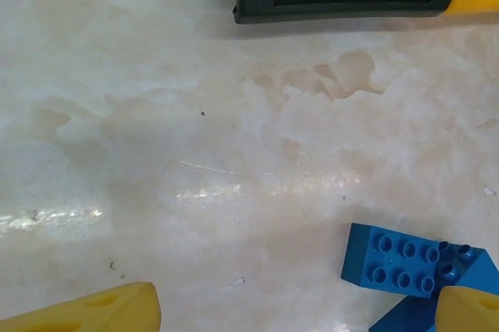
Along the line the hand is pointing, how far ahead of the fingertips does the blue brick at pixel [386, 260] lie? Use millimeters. approx. 85 mm
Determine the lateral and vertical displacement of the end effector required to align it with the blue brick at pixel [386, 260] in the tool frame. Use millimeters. right by 47 mm and down by 57 mm
